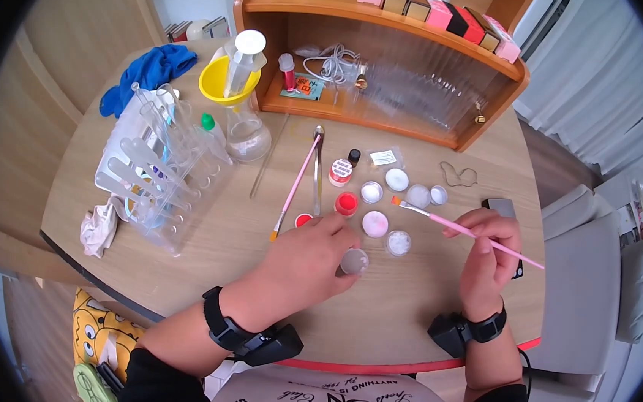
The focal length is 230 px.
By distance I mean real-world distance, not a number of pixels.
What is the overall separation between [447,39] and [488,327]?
1.061 feet

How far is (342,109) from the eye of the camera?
353mm

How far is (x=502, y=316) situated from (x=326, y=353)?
0.730 ft

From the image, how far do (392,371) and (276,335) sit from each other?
16.7 cm

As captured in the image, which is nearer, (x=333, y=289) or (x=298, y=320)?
(x=333, y=289)

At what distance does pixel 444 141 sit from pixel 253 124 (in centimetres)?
30.1

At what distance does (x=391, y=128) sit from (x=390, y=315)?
27.5 cm

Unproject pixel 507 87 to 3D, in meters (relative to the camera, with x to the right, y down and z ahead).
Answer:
(0.239, -0.149, 0.203)

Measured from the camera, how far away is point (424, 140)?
34.2cm

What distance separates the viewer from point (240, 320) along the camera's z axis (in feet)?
0.585

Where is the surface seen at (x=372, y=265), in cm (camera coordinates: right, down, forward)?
(6.4, 8.2, 28.6)

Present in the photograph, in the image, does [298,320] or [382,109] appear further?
[382,109]

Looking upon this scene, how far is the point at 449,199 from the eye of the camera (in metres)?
0.316

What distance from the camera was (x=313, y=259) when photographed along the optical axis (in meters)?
0.215

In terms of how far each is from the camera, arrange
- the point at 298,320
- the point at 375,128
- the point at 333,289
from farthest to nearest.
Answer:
the point at 375,128
the point at 298,320
the point at 333,289

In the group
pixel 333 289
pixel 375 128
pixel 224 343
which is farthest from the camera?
pixel 375 128

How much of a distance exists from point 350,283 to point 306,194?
128 mm

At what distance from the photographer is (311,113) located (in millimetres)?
353

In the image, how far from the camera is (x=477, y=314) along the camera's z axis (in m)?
0.189

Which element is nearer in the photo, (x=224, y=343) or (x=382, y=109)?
(x=224, y=343)

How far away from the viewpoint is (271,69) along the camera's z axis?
34.7 cm

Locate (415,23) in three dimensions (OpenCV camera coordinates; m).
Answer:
(0.101, -0.195, 0.185)

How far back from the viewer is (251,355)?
0.658 ft
